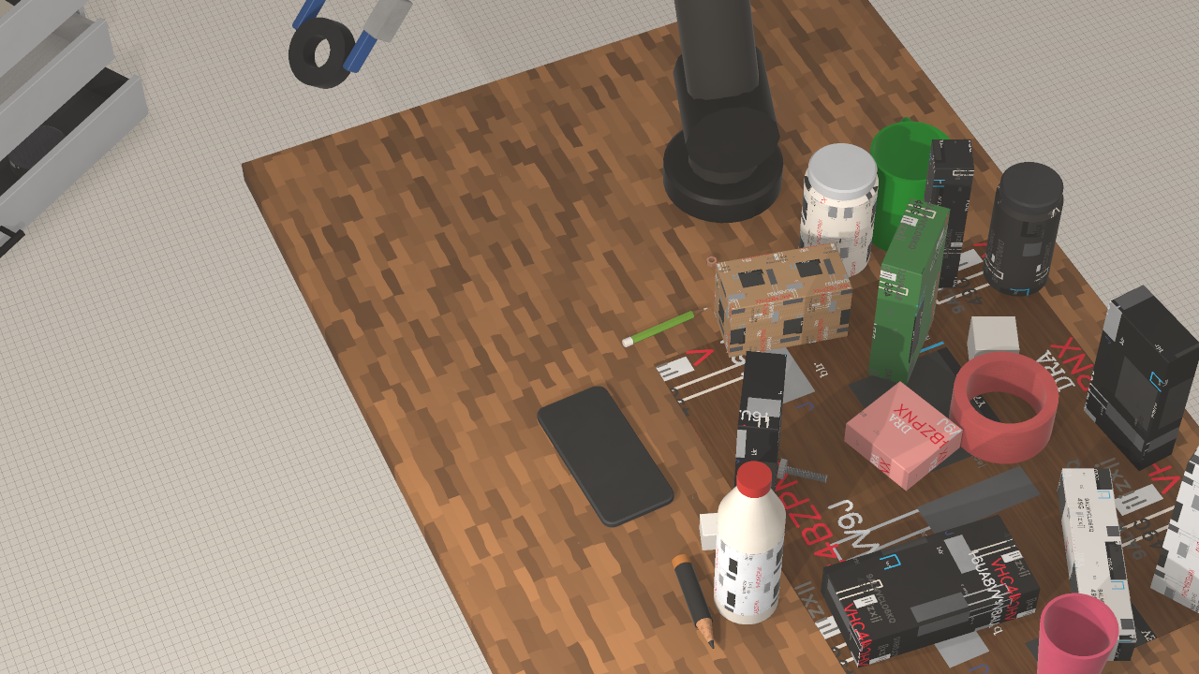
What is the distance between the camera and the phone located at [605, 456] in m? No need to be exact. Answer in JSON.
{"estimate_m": 2.3}
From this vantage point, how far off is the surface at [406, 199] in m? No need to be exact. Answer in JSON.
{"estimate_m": 2.6}
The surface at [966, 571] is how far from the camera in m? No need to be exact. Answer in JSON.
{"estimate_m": 2.2}
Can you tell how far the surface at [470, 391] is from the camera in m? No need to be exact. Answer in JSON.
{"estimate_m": 2.4}
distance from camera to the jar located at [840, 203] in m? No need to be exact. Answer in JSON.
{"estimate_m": 2.4}
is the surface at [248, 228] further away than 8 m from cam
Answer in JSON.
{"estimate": false}
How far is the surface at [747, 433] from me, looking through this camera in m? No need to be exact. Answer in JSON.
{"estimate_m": 2.2}
